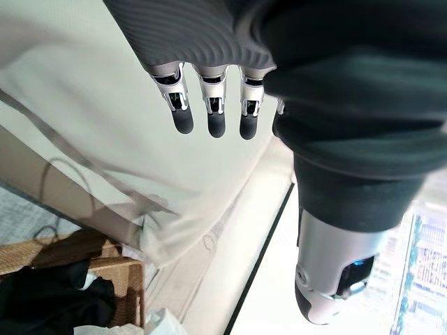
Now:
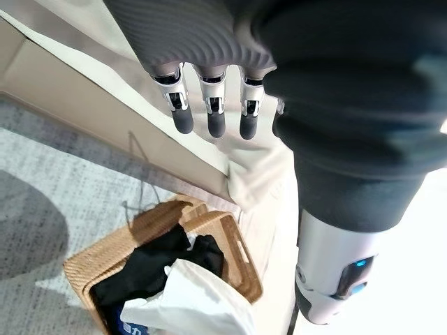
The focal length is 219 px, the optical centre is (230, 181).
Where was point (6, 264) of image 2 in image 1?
out of view
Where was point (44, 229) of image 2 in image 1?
out of view
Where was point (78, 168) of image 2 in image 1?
out of view
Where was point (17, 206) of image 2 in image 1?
out of view
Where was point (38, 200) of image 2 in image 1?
out of view
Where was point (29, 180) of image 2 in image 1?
out of view
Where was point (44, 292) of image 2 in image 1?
out of view
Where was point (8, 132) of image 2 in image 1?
out of view
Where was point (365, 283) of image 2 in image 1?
on the gripper
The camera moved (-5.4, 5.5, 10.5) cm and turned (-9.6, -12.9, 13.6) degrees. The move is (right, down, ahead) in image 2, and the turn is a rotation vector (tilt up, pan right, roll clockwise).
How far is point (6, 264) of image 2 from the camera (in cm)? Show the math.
In image 1: out of view, so can't triangulate
Depth ≈ 43.2 cm
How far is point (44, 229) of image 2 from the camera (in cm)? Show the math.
In image 1: out of view, so can't triangulate
Depth ≈ 46.9 cm
